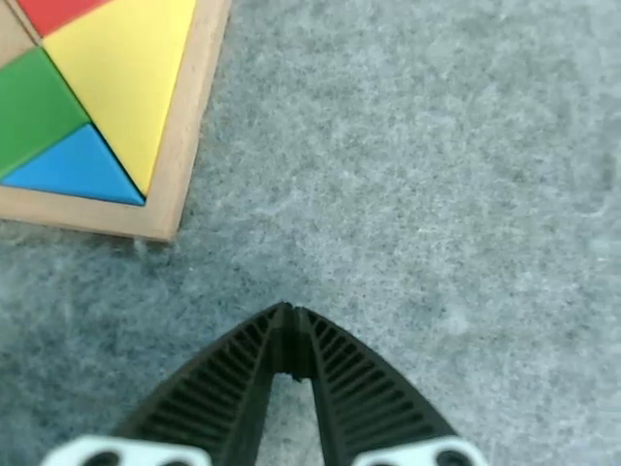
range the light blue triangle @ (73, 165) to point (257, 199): 0.06 m
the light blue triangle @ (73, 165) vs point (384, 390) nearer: point (384, 390)
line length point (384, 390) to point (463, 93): 0.11 m
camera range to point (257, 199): 0.15 m
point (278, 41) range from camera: 0.16 m
